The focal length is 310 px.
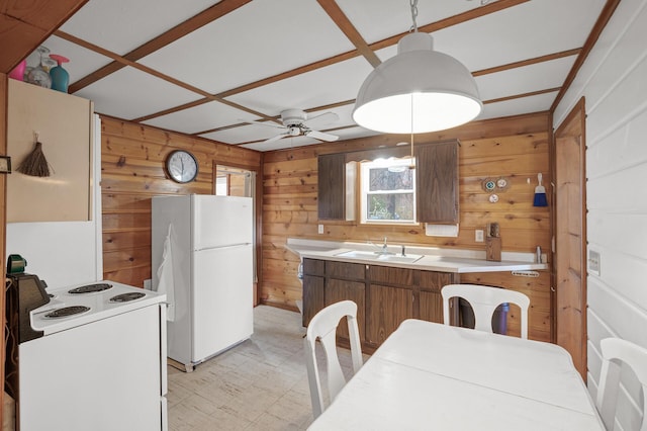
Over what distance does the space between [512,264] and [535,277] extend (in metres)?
0.34

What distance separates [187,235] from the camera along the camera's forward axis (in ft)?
9.23

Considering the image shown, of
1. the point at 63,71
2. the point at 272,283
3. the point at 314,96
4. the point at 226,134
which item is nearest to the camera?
the point at 63,71

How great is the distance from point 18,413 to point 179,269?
5.23 feet

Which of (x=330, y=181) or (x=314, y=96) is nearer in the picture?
(x=314, y=96)

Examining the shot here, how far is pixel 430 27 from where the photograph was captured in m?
1.49

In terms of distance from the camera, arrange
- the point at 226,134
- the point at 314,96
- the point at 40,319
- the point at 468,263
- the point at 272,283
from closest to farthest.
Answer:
the point at 40,319, the point at 314,96, the point at 468,263, the point at 226,134, the point at 272,283

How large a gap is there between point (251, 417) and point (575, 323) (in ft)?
8.46

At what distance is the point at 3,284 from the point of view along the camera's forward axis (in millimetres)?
1148

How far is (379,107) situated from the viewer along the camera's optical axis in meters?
1.28

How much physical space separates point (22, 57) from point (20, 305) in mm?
1036

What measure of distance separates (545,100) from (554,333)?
199cm

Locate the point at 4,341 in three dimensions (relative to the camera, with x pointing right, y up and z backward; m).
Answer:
(-1.23, -0.49, -1.20)

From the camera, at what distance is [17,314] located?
4.42 feet

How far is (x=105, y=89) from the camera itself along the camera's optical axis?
2236 millimetres

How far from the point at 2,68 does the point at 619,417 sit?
9.23ft

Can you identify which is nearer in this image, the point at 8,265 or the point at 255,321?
the point at 8,265

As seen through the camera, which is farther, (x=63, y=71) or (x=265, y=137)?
(x=265, y=137)

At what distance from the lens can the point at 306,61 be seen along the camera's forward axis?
182cm

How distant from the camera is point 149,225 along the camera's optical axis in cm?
326

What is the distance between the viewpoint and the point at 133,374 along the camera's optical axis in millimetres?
1751

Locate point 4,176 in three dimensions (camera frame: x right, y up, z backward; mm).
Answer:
(-1172, 143, -1139)

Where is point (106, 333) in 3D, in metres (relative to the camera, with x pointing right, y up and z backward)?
(-1.14, -0.62, -1.63)
